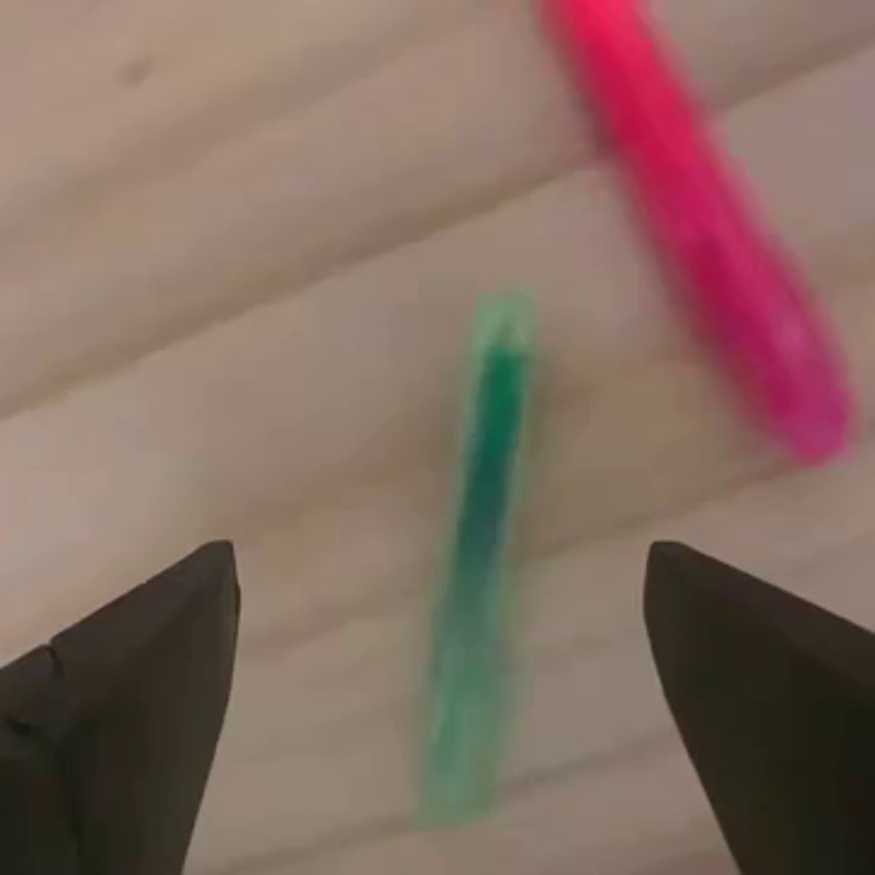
Looking down the gripper's axis, the fingertips are behind the green marker at (482, 548) by 0.018 metres.
The lateral offset of the green marker at (482, 548) from the gripper fingertips is 0.007 metres right.
